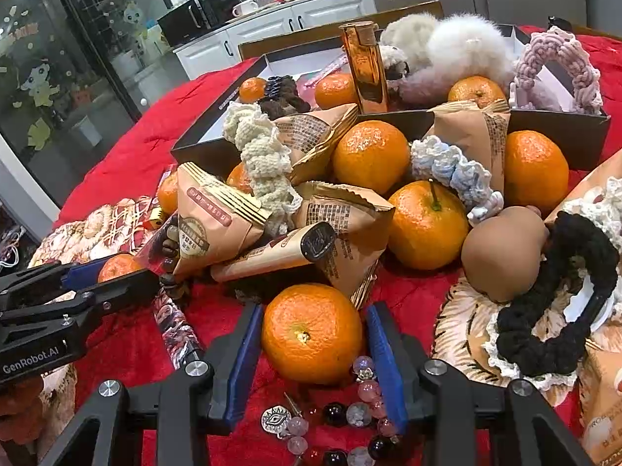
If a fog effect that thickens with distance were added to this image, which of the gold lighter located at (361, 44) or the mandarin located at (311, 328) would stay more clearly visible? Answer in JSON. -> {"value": "the mandarin"}
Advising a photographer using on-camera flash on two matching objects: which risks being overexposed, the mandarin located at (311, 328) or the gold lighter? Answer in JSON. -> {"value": "the mandarin"}
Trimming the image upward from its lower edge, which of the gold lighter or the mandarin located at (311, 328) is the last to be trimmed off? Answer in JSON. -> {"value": "the gold lighter"}
